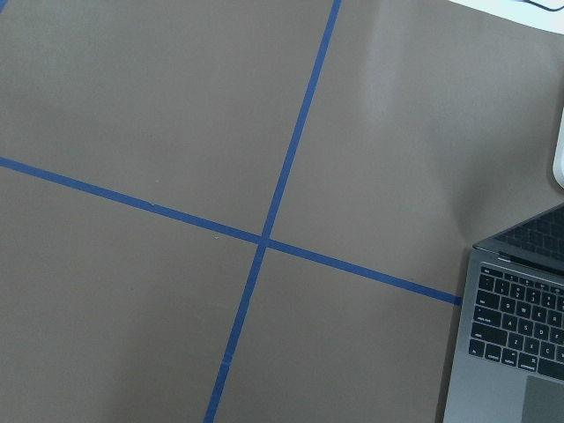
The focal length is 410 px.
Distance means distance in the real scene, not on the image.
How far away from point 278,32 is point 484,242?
365 millimetres

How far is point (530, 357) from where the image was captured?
0.454 meters

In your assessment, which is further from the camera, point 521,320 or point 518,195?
point 518,195

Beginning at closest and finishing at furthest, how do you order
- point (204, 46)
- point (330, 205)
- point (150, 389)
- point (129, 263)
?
1. point (150, 389)
2. point (129, 263)
3. point (330, 205)
4. point (204, 46)

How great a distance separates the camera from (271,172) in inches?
19.33

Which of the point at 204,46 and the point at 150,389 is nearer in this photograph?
the point at 150,389

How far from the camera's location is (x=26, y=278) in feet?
1.447

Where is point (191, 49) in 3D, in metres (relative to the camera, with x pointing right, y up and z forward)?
(-0.115, 0.208, 0.520)

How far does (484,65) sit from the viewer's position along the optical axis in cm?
55.0

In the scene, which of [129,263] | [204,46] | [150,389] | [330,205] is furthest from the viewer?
[204,46]

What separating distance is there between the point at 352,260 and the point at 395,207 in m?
0.085

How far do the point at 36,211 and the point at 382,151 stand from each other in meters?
0.411

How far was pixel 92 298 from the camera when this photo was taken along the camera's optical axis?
17.39 inches

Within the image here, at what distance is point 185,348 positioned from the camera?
437mm

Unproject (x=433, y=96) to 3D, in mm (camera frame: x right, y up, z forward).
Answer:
(197, 152, 533)

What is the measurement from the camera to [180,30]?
0.525 m

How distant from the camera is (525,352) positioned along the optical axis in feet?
1.499

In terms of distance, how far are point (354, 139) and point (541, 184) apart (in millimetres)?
244

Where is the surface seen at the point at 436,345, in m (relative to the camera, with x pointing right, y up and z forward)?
(0.174, -0.149, 0.459)

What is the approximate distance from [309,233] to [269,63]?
0.738 ft

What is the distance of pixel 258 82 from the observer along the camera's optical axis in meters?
0.517

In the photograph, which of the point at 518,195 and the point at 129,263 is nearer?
the point at 129,263

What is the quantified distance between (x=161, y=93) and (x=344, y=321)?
348mm
